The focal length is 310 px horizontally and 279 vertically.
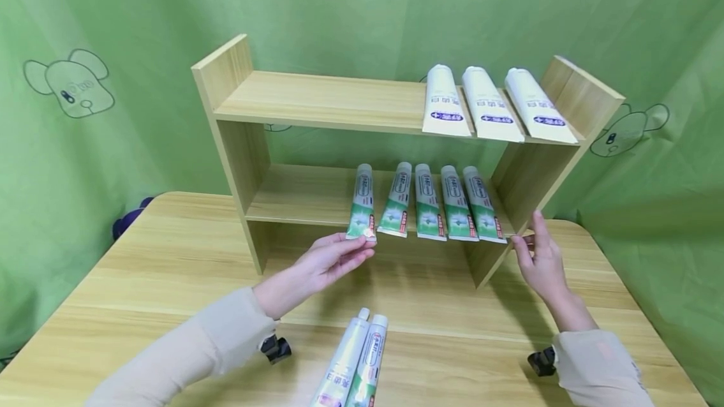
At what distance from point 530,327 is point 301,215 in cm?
43.6

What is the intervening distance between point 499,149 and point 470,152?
0.180ft

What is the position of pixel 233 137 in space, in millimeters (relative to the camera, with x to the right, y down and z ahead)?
(-162, -93, 387)

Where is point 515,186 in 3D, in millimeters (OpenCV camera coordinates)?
(235, -28, 475)

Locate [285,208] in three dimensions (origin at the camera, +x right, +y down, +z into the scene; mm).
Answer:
(-119, 8, 475)

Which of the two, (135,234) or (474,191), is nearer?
(474,191)

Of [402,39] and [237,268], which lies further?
[237,268]

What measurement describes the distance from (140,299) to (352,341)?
1.204ft

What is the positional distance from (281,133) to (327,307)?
1.204ft

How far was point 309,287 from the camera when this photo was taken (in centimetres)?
35.8

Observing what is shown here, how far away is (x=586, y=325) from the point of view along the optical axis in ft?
1.277

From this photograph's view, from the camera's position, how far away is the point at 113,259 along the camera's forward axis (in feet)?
1.845

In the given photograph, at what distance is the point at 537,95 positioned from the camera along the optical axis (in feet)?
1.196

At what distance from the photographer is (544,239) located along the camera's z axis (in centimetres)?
41.7

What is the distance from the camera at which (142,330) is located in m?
0.457

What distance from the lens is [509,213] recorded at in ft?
1.578

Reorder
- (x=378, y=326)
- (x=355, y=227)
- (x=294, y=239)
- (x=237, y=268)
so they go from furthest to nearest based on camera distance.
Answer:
(x=294, y=239) → (x=237, y=268) → (x=378, y=326) → (x=355, y=227)

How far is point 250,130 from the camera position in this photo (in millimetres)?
444

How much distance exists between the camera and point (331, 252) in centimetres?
38.6

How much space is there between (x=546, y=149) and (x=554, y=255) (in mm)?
161

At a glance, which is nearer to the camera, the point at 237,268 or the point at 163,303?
the point at 163,303

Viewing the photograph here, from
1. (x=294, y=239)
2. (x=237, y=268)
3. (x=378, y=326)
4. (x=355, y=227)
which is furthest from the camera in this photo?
(x=294, y=239)

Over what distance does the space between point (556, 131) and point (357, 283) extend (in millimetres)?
406
